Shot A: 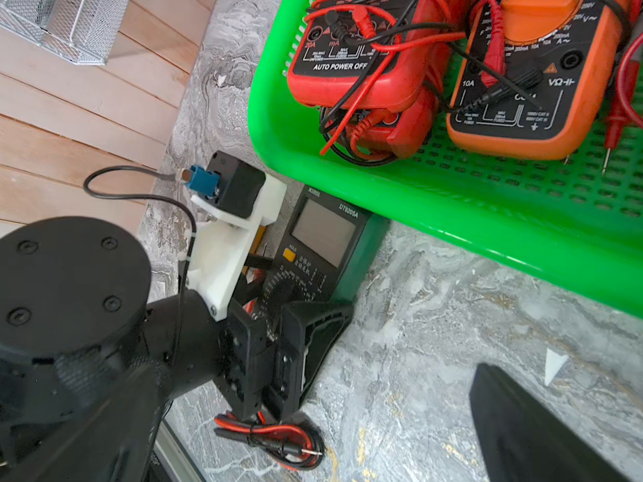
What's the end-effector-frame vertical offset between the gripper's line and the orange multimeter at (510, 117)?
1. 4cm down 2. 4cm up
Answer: 2
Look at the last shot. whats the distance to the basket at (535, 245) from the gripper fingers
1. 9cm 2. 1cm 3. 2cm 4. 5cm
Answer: 1
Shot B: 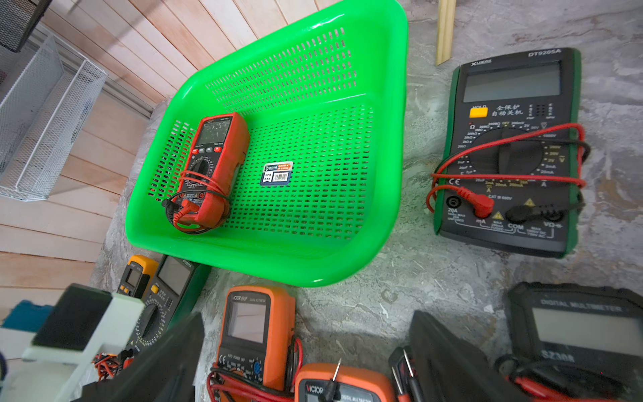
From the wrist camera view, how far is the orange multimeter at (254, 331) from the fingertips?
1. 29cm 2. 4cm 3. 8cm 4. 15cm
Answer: 4
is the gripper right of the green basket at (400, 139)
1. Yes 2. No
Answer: 2
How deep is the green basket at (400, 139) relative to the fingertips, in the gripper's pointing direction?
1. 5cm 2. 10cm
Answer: 2
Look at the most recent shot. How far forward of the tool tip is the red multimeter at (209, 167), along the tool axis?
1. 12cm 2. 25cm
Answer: 2
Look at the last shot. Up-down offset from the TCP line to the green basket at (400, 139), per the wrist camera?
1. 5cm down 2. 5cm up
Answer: 2
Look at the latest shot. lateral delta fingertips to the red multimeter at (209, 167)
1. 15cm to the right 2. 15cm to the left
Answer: 2
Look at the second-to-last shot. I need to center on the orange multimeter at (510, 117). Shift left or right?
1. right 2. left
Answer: 1
